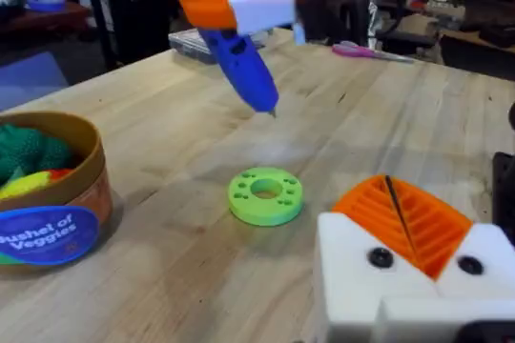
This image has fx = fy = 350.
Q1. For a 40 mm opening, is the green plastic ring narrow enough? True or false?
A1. false

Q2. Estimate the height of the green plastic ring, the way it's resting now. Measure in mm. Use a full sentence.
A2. The green plastic ring rises 22 mm from the work surface.

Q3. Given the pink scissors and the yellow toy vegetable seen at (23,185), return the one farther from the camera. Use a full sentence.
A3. Of the pink scissors and the yellow toy vegetable seen at (23,185), the one with the larger depth is the pink scissors.

